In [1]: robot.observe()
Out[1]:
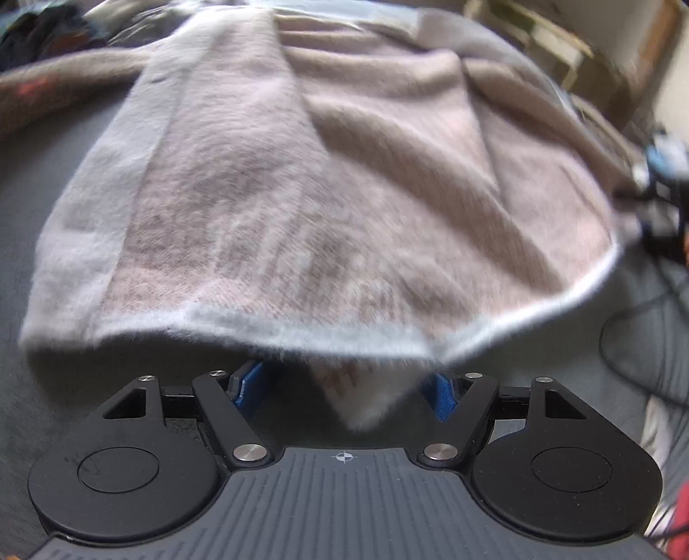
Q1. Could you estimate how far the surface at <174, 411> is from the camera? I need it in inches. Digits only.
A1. 3.2

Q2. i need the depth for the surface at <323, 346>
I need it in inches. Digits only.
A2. 5.2

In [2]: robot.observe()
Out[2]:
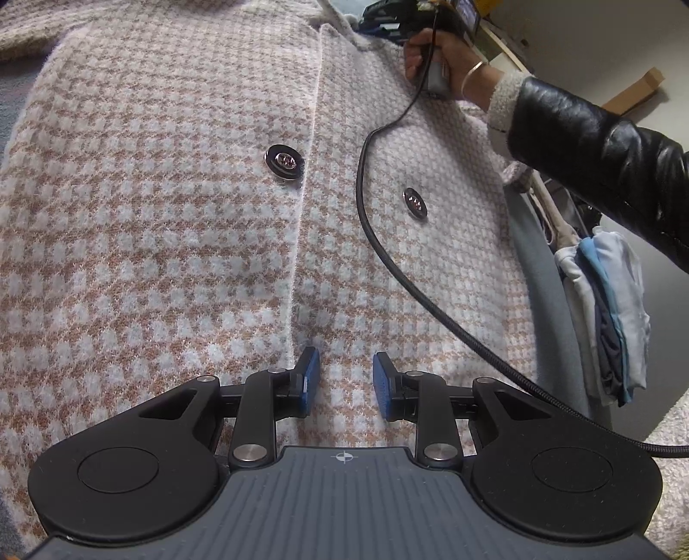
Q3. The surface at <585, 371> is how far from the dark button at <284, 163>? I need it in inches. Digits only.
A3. 22.1

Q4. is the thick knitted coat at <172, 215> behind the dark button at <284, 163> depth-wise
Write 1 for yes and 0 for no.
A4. 0

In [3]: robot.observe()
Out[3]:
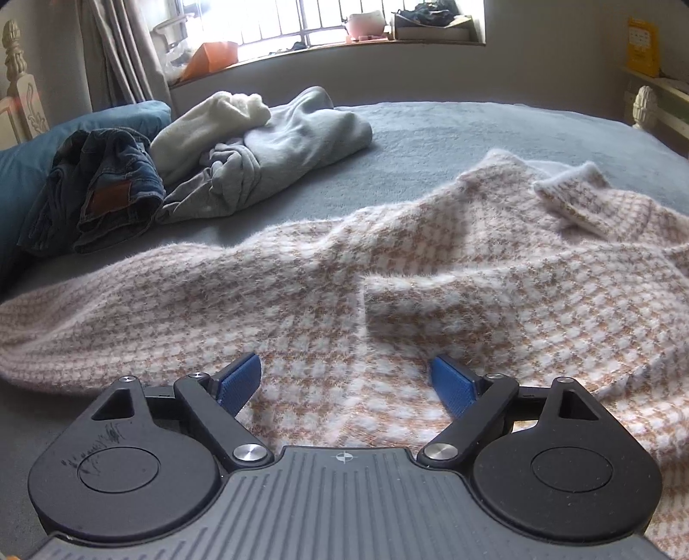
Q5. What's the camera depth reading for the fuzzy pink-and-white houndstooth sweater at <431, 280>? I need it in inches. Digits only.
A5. 6.7

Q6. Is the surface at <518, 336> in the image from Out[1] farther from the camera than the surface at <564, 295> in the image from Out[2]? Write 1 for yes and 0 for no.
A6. 0

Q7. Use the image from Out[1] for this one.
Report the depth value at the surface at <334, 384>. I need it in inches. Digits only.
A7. 5.3

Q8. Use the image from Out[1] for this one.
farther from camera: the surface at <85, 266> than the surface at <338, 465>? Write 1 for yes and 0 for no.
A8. 1

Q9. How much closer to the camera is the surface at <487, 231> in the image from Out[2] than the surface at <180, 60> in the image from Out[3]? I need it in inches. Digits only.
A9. 33.7

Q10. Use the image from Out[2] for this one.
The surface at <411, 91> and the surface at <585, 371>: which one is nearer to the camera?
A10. surface at <411, 91>

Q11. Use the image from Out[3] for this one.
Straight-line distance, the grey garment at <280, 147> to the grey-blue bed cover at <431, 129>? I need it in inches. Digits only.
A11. 9.4

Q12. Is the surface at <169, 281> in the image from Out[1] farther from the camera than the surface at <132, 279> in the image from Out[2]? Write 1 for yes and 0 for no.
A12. 1

